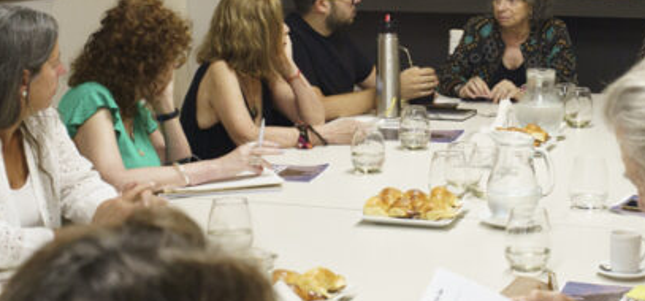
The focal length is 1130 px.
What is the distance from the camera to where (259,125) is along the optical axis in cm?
384

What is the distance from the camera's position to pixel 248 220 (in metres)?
2.03

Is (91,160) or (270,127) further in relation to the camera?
(270,127)

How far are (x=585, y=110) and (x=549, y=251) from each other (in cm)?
179

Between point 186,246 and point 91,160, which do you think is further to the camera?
point 91,160

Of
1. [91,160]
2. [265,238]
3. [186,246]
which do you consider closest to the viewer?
[186,246]

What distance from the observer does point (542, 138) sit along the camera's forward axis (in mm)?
3468

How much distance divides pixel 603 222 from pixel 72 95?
1.47 m

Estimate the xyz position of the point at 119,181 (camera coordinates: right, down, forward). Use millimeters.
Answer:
(-541, 82, 3027)

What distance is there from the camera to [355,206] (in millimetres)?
2730

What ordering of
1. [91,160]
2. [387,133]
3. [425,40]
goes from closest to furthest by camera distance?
1. [91,160]
2. [387,133]
3. [425,40]

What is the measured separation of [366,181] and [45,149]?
33.8 inches

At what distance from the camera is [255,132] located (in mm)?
3715

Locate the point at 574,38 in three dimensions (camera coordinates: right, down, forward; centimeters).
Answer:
(131, -58, 580)

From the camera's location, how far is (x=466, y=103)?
14.5 ft

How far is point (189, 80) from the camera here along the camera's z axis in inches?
229

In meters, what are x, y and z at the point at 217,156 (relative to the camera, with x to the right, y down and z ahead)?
(-0.36, 0.02, 3.87)

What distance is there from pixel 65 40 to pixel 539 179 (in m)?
2.65

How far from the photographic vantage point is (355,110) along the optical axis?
14.0 ft

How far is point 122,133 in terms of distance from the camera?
326cm

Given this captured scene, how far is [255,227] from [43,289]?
1.87m

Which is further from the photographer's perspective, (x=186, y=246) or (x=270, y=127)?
(x=270, y=127)

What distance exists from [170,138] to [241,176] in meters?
0.87
